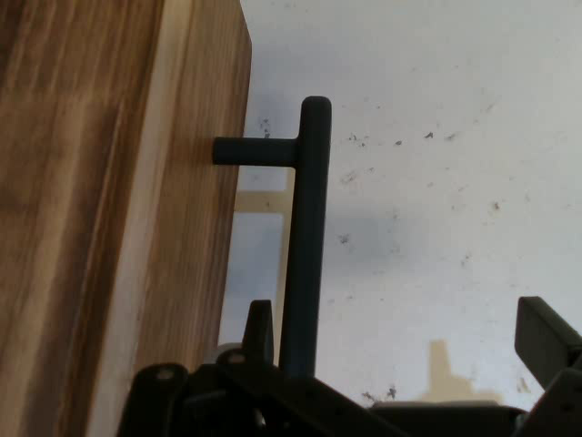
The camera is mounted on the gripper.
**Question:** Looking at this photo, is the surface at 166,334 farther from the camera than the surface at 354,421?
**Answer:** Yes.

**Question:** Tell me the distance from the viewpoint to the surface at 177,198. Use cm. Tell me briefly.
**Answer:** Looks like 22.3 centimeters.

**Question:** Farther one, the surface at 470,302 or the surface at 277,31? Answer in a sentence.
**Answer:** The surface at 277,31 sits farther back.

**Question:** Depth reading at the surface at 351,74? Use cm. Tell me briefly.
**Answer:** About 35.1 centimeters.

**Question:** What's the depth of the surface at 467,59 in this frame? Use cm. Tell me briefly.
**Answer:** Depth: 34.2 centimeters.

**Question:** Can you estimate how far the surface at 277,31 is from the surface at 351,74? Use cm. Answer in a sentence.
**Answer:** That's roughly 6.1 centimeters.

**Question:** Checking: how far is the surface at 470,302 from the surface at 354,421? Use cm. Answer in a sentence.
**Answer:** They're about 21.2 centimeters apart.

